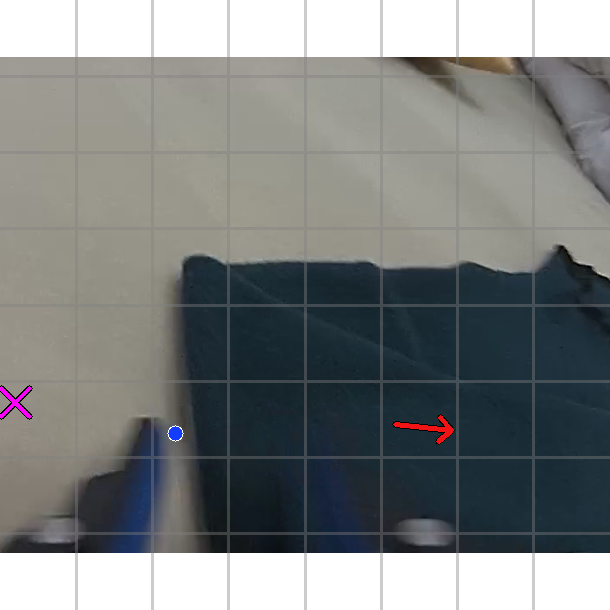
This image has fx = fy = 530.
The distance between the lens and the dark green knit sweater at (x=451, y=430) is 18 cm.
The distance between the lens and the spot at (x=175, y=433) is 14 cm.
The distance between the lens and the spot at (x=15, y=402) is 12 cm.
